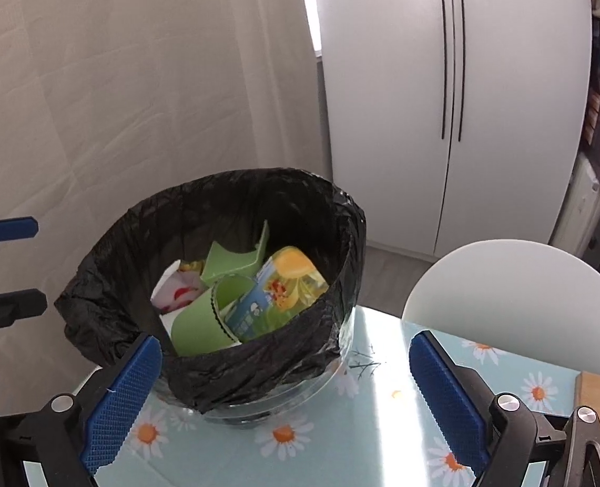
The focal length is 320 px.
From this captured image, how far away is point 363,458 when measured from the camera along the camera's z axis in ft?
0.870

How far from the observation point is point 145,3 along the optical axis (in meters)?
0.466

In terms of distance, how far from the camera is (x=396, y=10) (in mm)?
846

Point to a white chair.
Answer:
[519, 302]

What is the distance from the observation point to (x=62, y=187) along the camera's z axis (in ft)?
1.481

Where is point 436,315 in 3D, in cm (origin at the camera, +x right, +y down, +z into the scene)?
(19.5, 10.1, 42.5)

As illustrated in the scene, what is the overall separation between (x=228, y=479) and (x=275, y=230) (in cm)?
28.4

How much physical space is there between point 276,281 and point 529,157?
1104 millimetres

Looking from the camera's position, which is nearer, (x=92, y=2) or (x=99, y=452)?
(x=99, y=452)

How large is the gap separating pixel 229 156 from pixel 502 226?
1067 millimetres

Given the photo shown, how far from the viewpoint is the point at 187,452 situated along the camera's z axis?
11.02 inches

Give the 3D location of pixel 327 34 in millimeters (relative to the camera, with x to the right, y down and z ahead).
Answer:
(112, -773, 1019)

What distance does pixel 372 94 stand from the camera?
109.7cm

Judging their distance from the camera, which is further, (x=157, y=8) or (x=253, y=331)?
(x=157, y=8)

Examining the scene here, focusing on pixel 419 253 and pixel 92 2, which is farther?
pixel 419 253

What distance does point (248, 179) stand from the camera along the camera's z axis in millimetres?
347

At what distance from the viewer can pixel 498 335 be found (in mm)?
384

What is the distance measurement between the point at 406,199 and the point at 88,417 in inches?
53.75
